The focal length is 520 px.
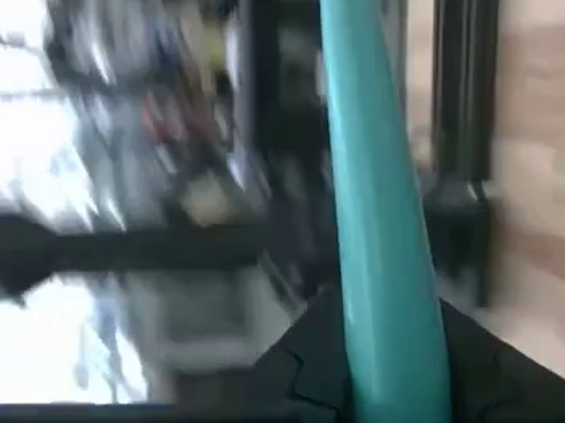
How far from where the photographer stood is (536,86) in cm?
35.7

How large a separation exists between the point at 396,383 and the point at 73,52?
261.9 cm

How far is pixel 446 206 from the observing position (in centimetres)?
43.1

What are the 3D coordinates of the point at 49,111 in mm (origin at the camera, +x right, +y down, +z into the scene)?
(-1143, -493, 2665)

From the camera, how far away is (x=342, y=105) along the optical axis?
8.0 centimetres

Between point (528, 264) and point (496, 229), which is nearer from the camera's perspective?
point (528, 264)

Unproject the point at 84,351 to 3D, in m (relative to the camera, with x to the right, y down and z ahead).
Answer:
(-1.131, 0.804, 3.101)

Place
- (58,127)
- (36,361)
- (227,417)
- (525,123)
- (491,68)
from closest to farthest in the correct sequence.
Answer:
(227,417)
(525,123)
(491,68)
(58,127)
(36,361)

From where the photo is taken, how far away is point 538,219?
361 mm

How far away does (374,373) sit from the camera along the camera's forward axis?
6.4 centimetres

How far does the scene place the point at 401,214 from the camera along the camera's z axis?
0.072m

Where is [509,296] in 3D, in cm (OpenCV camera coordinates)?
(18.0, 6.7, 40.1)

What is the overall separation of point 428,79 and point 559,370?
0.920 feet

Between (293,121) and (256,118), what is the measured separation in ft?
0.236

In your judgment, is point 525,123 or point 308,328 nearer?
point 308,328

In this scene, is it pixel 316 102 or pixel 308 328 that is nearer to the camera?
pixel 308 328

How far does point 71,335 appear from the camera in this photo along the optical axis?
308.1cm

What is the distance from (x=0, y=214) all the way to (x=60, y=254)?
5.1 cm

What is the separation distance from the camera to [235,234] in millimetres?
401

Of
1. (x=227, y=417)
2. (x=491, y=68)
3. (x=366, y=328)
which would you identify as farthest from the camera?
(x=491, y=68)

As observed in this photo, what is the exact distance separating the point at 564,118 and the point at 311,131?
698 mm

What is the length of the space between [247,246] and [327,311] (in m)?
0.314

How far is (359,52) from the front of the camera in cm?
8.2
